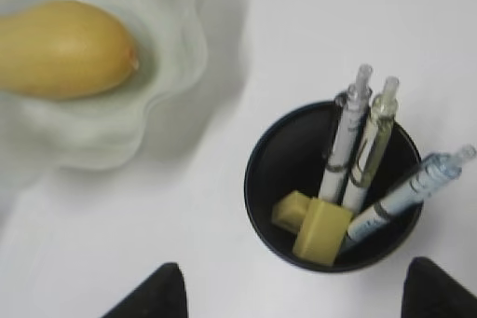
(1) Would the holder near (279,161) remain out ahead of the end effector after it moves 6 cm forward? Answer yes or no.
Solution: yes
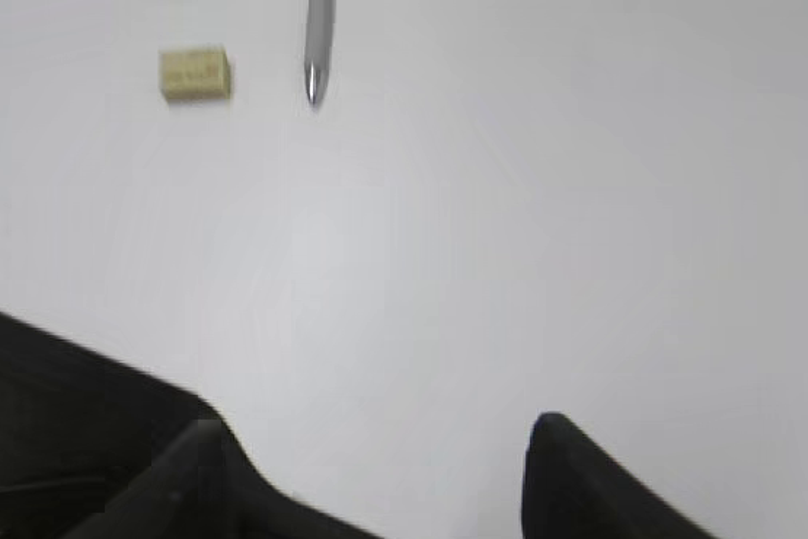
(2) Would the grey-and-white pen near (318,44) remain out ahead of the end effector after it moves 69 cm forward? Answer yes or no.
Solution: no
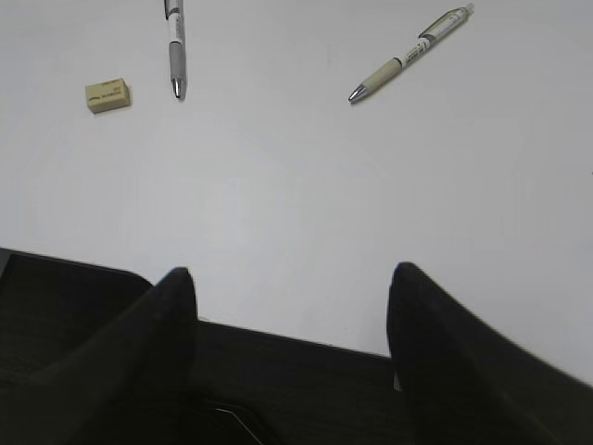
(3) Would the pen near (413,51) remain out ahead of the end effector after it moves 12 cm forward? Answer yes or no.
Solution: yes
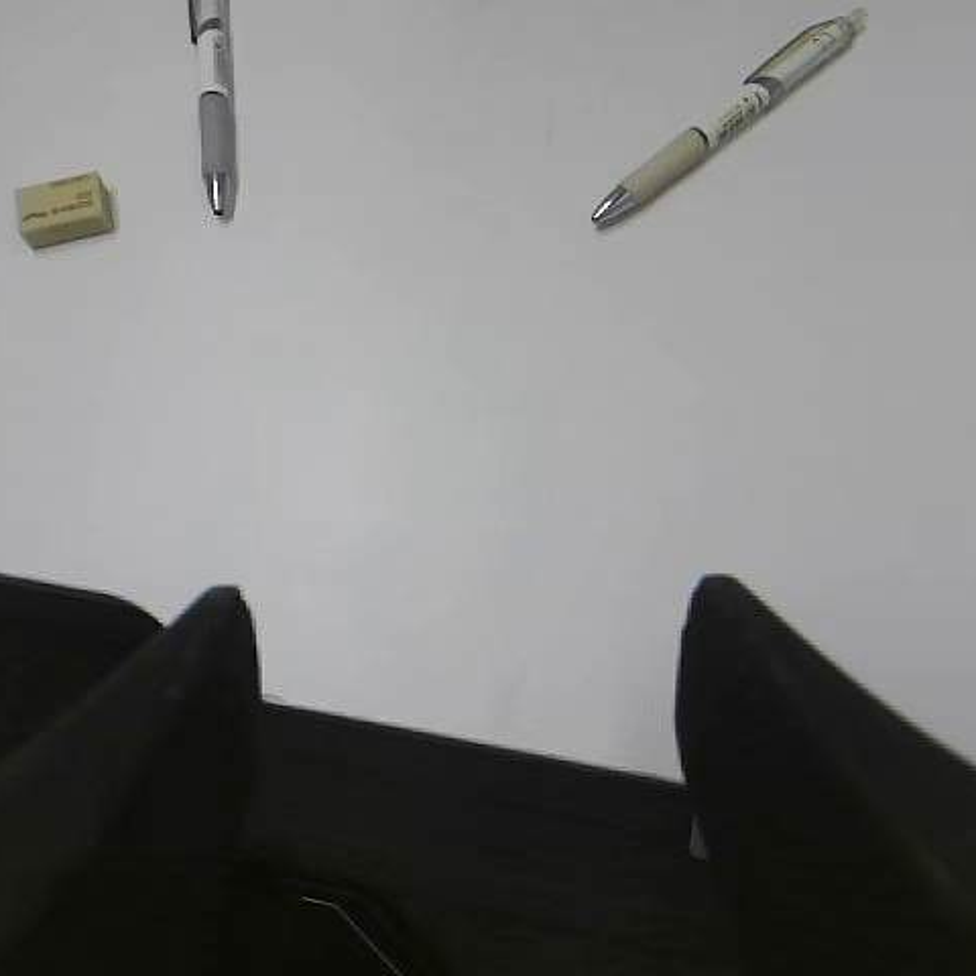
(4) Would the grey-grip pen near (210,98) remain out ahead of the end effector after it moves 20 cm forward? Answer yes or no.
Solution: yes
